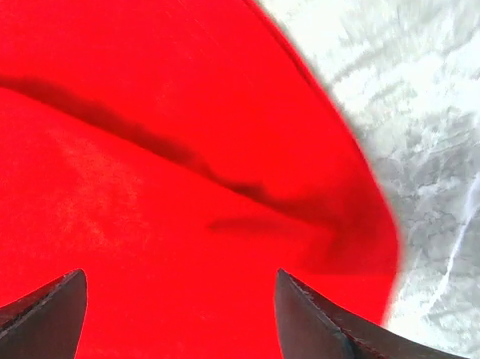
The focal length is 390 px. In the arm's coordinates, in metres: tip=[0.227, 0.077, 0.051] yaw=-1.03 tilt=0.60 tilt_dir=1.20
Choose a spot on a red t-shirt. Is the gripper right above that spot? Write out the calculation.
Red t-shirt: at (114, 195)
Going straight down, the gripper lands at: (216, 239)
Offset right in the picture ≈ -0.052 m
Offset up in the picture ≈ 0.017 m
Picture right, in the arm's axes = (cos(yaw), sin(yaw)) = (cos(-1.03), sin(-1.03)) = (0.515, -0.857)
Picture up, in the arm's axes = (-sin(yaw), cos(yaw)) = (0.857, 0.515)
Move = offset right × picture right + offset up × picture up = -0.052 × (0.515, -0.857) + 0.017 × (0.857, 0.515) = (-0.012, 0.053) m
Goal = tip + move = (0.227, 0.077) + (-0.012, 0.053) = (0.215, 0.130) m
Distance to move = √((-0.012)² + 0.053²) = 0.054 m
Lined up (within 0.02 m)? 0.054 ≥ 0.02, so no
